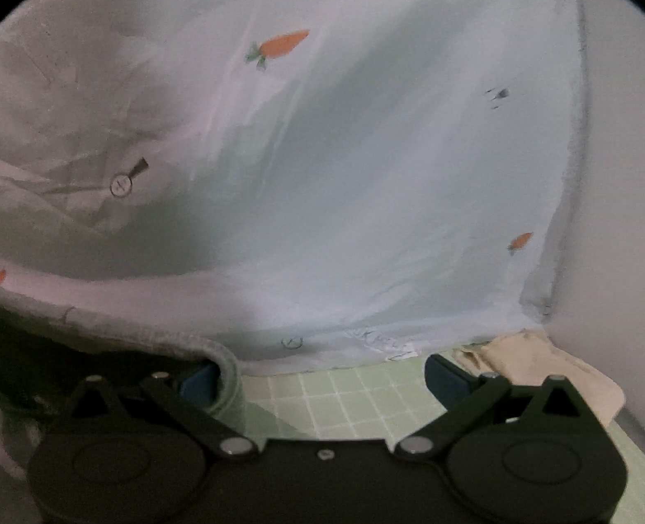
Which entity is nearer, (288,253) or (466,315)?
(288,253)

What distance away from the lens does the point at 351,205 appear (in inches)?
13.99

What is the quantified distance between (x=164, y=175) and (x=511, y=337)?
506 mm

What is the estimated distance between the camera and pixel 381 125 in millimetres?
322

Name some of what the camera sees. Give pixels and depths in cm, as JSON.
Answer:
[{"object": "beige cloth", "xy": [541, 366], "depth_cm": 32.8}, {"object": "green gridded mat", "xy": [355, 400], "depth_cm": 32.4}]

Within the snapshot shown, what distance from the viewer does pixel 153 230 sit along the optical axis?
0.30m

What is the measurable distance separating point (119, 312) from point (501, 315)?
601 mm

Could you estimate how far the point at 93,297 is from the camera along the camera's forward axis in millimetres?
303

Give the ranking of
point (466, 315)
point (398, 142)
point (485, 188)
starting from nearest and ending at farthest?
1. point (398, 142)
2. point (485, 188)
3. point (466, 315)

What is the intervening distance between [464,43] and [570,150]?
0.969ft

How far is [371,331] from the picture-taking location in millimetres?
429

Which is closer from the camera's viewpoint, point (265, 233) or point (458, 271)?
point (265, 233)

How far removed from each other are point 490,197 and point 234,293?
38.0cm

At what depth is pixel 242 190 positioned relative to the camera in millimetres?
313

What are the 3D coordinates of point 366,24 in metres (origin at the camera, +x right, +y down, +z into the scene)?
(0.047, -0.269, 0.268)

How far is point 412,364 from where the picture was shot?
0.39 metres

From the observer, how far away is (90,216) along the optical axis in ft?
0.88

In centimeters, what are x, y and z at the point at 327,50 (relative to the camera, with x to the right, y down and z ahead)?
(0.4, -22.6, 27.3)
